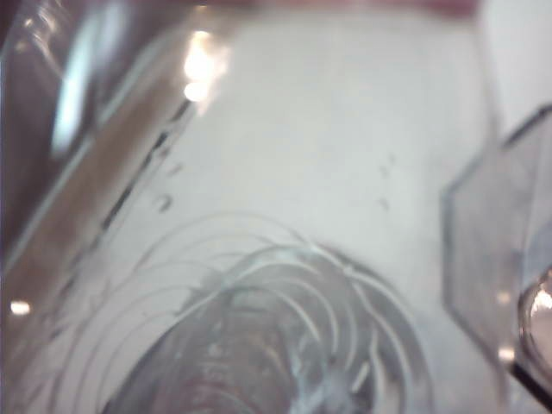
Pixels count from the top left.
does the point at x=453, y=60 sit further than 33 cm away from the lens no
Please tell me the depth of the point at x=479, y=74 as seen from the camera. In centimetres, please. approx. 22.3 cm
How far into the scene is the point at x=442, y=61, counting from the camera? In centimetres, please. approx. 23.8 cm
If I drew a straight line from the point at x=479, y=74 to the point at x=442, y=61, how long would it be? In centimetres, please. approx. 2.5 cm
